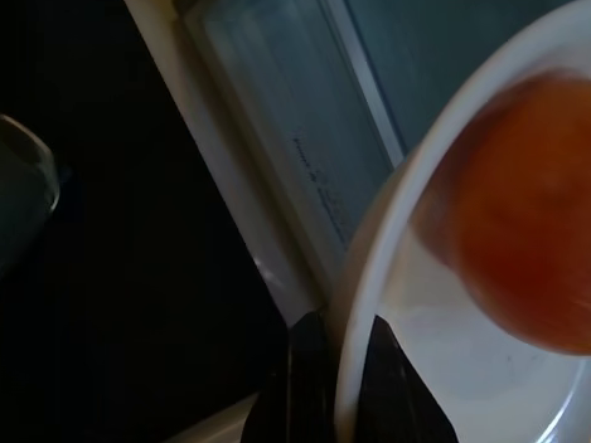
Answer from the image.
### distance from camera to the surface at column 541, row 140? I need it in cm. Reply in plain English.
Roughly 10.4 centimetres from the viewpoint.

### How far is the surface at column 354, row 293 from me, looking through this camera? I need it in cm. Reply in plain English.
Maybe 7.6 centimetres.

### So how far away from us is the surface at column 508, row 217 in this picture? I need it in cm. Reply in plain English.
10.8 centimetres.

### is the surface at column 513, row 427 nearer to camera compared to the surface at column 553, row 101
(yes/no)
no

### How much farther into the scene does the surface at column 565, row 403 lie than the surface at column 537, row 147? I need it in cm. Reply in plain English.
About 4.9 centimetres further away.

